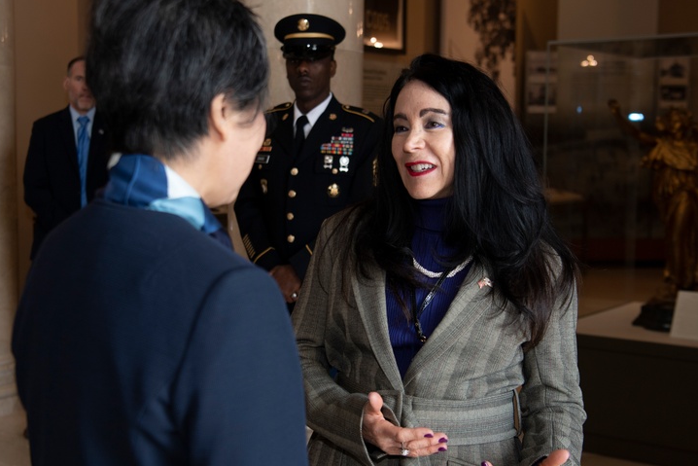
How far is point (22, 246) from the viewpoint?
708cm

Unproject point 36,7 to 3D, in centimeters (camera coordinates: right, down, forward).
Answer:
(-231, -167, 713)

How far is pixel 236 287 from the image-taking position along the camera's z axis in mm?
1003

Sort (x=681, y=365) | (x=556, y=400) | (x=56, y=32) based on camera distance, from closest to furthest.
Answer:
(x=556, y=400) < (x=681, y=365) < (x=56, y=32)

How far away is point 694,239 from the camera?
540cm

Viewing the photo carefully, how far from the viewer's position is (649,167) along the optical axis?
18.3 ft

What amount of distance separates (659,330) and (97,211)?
4621 millimetres

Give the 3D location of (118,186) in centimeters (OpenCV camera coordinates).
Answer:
(-26, -5, 109)

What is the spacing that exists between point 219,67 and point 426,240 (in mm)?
1039

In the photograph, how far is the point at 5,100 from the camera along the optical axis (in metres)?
5.70

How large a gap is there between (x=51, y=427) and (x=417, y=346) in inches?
38.2

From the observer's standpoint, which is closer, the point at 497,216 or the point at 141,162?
the point at 141,162

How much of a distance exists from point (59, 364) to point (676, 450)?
4.43 m

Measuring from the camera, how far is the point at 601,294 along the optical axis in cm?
621

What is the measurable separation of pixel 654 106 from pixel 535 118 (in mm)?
5562

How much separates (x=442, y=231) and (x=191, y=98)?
104cm

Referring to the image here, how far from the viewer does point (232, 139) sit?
1.14 meters

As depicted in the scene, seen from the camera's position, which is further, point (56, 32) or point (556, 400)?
point (56, 32)

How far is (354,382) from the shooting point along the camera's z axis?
6.58ft

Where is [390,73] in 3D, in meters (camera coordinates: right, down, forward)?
(0.36, -1.41, 8.64)

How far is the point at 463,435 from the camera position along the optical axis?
189 centimetres

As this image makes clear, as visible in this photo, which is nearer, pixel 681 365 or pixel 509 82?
pixel 681 365

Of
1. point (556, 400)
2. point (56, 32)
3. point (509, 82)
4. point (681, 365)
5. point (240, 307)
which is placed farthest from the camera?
point (509, 82)
